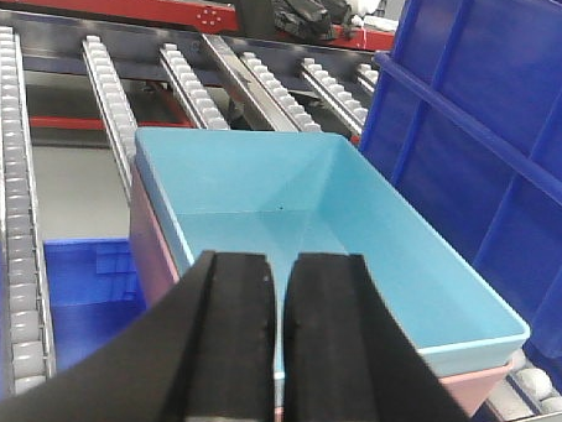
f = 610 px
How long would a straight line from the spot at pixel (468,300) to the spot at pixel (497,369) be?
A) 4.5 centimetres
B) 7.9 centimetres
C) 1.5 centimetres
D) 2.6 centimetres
B
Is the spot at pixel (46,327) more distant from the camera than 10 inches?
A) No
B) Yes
B
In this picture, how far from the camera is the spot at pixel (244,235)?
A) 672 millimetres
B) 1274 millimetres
A
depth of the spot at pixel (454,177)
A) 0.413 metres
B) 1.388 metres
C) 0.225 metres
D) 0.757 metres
D
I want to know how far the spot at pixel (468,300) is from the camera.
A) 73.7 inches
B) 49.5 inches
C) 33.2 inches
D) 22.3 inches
D
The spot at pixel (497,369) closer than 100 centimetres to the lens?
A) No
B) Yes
B
